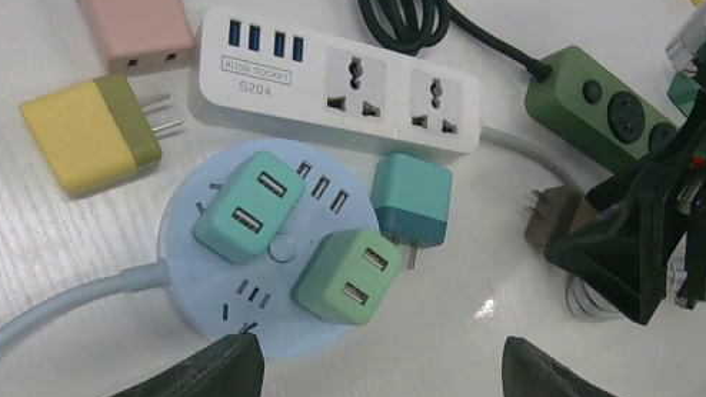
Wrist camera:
[INFO] the green USB charger plug seen at <252, 204> forward offset from the gripper tips along the gripper's axis: 80mm
[INFO] the green USB charger plug seen at <252, 204> offset from gripper (L/R): Left by 53mm
[INFO] lateral gap from the jaws to the green power strip seen at <585, 104>: Right by 126mm
[INFO] jaw tips to the green power strip seen at <585, 104> forward along the gripper's pointing direction: 244mm
